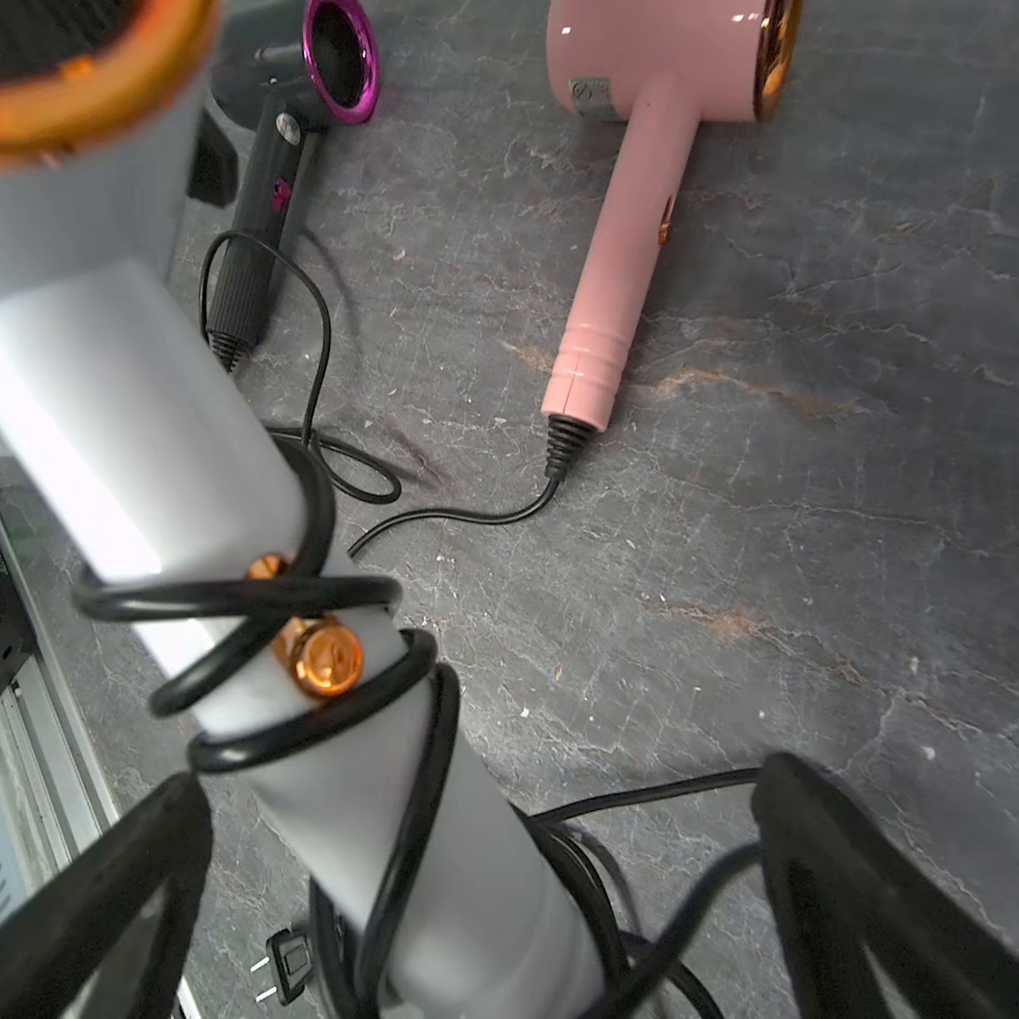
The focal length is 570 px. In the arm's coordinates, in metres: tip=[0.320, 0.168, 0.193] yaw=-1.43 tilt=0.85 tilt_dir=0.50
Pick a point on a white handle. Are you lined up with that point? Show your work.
White handle: at (164, 459)
Spot straight below the gripper: (474, 819)
Gap right in the image ≈ -0.032 m
Gap up in the image ≈ 0.049 m
Image right, in the arm's axes = (cos(yaw), sin(yaw)) = (cos(-1.43), sin(-1.43)) = (0.140, -0.990)
Image up, in the arm's axes = (-sin(yaw), cos(yaw)) = (0.990, 0.140)
Move = gap right × image right + gap up × image up = -0.032 × (0.140, -0.990) + 0.049 × (0.990, 0.140) = (0.044, 0.039) m
Target = tip + move = (0.320, 0.168) + (0.044, 0.039) = (0.364, 0.207) m
Length of the move = √(0.044² + 0.039²) = 0.059 m
Lined up (within 0.02 m)? 0.059 ≥ 0.02, so no
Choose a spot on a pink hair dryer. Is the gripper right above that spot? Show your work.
Pink hair dryer: at (631, 194)
Spot straight below the gripper: (474, 819)
Gap right in the image ≈ 0.027 m
Gap up in the image ≈ 0.236 m
Image right, in the arm's axes = (cos(yaw), sin(yaw)) = (cos(-1.43), sin(-1.43)) = (0.140, -0.990)
Image up, in the arm's axes = (-sin(yaw), cos(yaw)) = (0.990, 0.140)
Move = gap right × image right + gap up × image up = 0.027 × (0.140, -0.990) + 0.236 × (0.990, 0.140) = (0.237, 0.006) m
Target = tip + move = (0.320, 0.168) + (0.237, 0.006) = (0.557, 0.174) m
Length of the move = √(0.237² + 0.006²) = 0.237 m
Lined up (within 0.02 m)? 0.237 ≥ 0.02, so no
